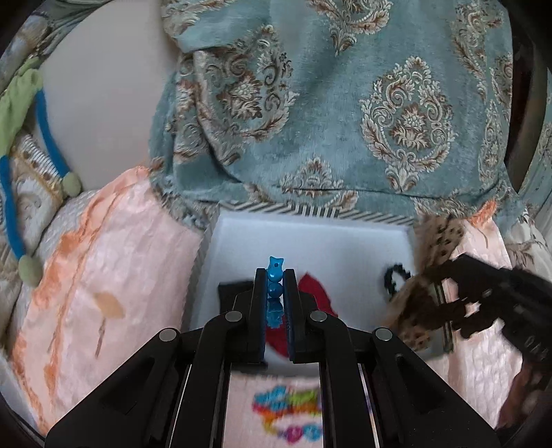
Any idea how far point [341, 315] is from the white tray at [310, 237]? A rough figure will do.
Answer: 5 inches
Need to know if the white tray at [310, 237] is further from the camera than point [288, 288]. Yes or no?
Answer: yes
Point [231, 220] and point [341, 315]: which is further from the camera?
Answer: point [231, 220]
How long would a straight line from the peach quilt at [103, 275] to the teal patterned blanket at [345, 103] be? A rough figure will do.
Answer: 19 inches
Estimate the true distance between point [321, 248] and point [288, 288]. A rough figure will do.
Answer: 8 inches
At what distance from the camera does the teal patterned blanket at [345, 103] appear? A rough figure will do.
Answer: 11 inches
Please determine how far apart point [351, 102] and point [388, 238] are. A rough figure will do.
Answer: 9 inches
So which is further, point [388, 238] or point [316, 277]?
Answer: point [388, 238]
